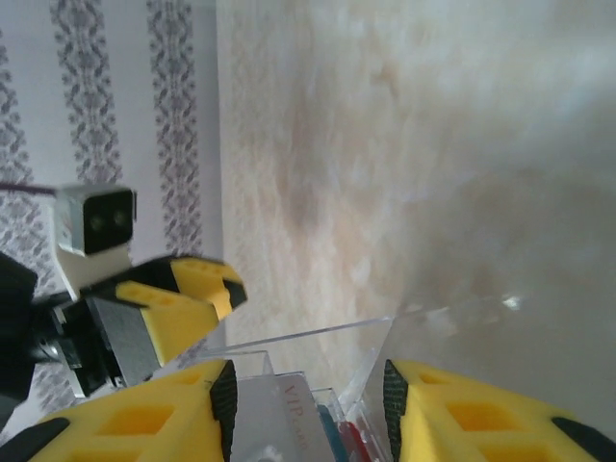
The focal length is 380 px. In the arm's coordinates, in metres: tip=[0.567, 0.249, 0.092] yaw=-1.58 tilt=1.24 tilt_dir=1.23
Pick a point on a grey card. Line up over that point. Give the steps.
Grey card: pixel (278, 424)
Spot straight below the gripper: (533, 333)
Gap right in the image ≈ -0.063 m
Gap up in the image ≈ -0.056 m
Image right, in the arm's axes = (cos(yaw), sin(yaw)) = (cos(-1.58), sin(-1.58)) = (-0.009, -1.000)
Image up, in the arm's axes = (-sin(yaw), cos(yaw)) = (1.000, -0.009)
Move = gap right * image right + gap up * image up = -0.063 * (-0.009, -1.000) + (-0.056) * (1.000, -0.009) = (-0.055, 0.064) m
New position = tip + move = (0.567, 0.249) + (-0.055, 0.064) = (0.512, 0.313) m
Distance to move = sqrt((-0.055)^2 + 0.064^2) = 0.084 m
Lined up to begin with (within 0.02 m)? 0.084 >= 0.02, so no
